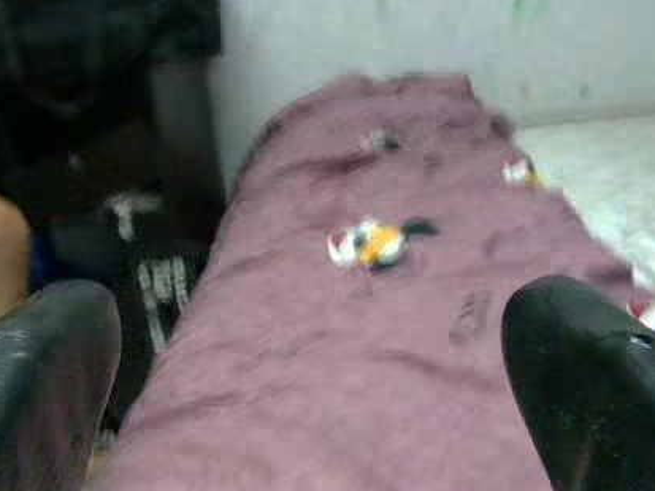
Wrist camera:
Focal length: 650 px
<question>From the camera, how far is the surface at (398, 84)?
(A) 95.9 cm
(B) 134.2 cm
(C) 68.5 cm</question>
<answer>(B)</answer>
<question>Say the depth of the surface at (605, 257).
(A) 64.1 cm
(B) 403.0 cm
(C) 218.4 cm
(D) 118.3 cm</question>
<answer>(A)</answer>
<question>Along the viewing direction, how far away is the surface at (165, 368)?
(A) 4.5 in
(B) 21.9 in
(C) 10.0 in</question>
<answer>(B)</answer>
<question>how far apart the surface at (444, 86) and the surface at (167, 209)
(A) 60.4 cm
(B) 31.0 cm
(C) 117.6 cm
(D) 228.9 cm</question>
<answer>(A)</answer>
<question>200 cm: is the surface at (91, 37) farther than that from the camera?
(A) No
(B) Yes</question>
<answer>(A)</answer>
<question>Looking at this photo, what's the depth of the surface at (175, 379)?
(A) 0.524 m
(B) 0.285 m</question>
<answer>(A)</answer>
